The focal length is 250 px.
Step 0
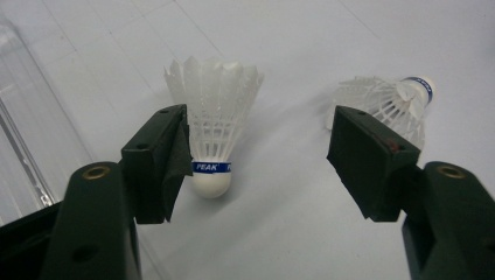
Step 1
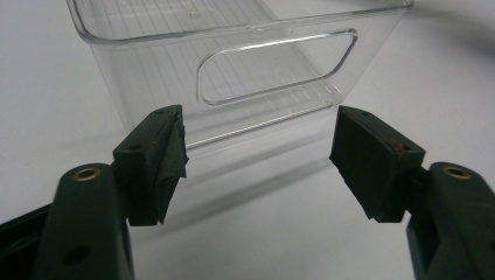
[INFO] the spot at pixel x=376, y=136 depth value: 3.3 inches
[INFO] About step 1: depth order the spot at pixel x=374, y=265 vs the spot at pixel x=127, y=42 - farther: the spot at pixel x=374, y=265
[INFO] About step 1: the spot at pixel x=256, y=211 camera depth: 5.5 inches
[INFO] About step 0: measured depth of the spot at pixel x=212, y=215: 6.5 inches
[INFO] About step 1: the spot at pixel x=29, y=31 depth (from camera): 7.2 inches
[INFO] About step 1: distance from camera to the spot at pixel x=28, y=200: 4.8 inches
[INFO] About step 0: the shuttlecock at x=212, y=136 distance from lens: 5.8 inches
